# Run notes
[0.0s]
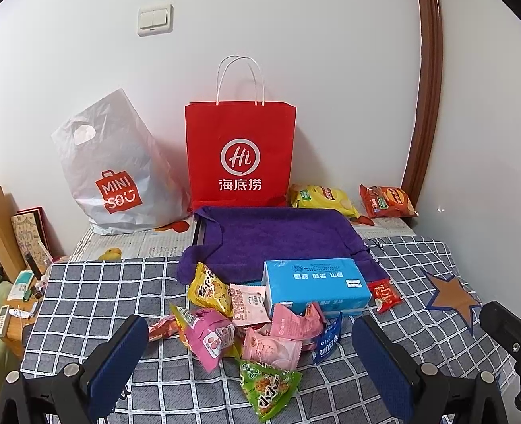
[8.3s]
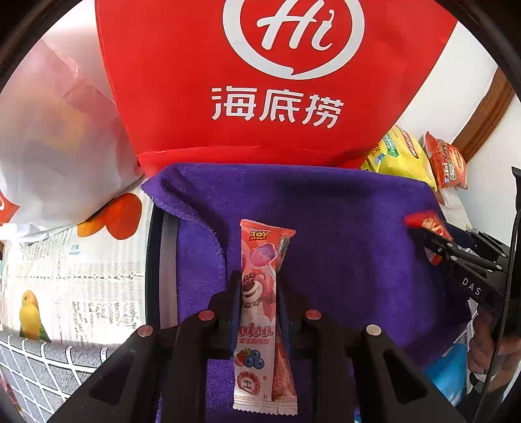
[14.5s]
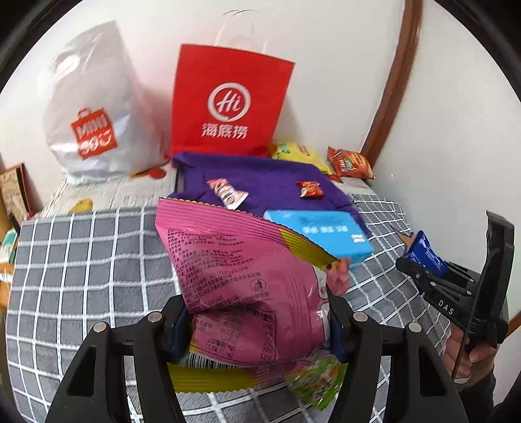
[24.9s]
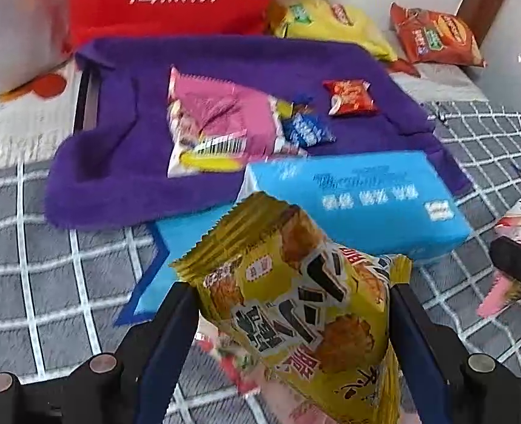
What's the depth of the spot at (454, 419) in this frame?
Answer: 0.057 m
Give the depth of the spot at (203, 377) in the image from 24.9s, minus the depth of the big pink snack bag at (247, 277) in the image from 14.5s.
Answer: 0.128 m
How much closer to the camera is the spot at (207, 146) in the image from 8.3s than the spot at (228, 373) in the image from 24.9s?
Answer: 0.067 m
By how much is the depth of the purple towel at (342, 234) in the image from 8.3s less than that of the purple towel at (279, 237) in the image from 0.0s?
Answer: 0.348 m
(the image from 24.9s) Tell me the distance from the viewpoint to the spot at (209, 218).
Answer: 0.280 m
